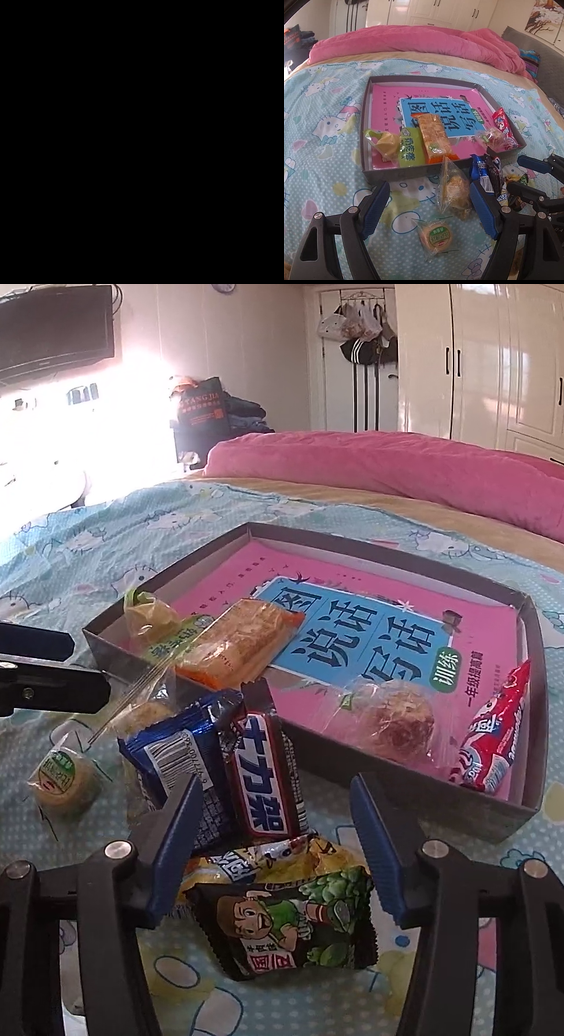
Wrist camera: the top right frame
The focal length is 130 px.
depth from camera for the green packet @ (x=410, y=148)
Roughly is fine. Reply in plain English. I'd estimate 179 millimetres.
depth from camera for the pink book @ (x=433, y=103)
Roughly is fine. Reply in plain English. I'd estimate 280 millimetres.
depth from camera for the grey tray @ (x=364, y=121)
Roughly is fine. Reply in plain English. I'd estimate 195 millimetres.
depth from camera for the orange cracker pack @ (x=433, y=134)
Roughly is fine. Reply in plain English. I'd estimate 190 millimetres.
